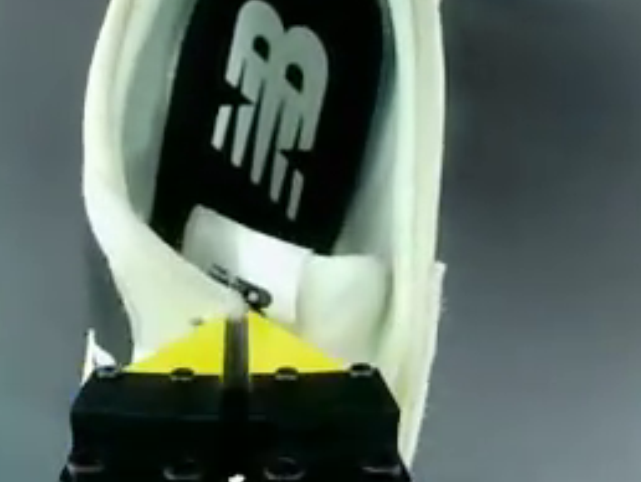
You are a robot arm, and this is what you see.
**what is distance of the tongue near (234, 249) to the camera
Use centimeters. Tell me briefly.**
Around 13.0cm.

**Need to know how much deeper point (78, 242) is than the shoe near (165, 6). Use centimeters. Tell me briefly.**
9.2cm more distance.

**Point (600, 480) — depth? Use centimeters. Answer in a sentence.**
I'd say 22.8cm.

**What's the as-the-crow-flies distance from the tongue near (234, 249) to the shoe near (165, 6)? Use centimeters. Tell me briefly.**
6.2cm

**Is point (324, 431) nearer the camera than point (227, 55) is? True or false?**
true

**So how far away from us is point (401, 237) in this picture? Use centimeters. Answer in a sentence.**
The camera is 11.6cm from point (401, 237).

**What is the true 3D distance from point (600, 480) to point (140, 98)? Use centimeters. Answer in a sentence.**
I get 27.6cm.

**Tell me: point (140, 98) or point (468, 473), which is nearer the camera? Answer in a sentence.**
The nearer one is point (140, 98).

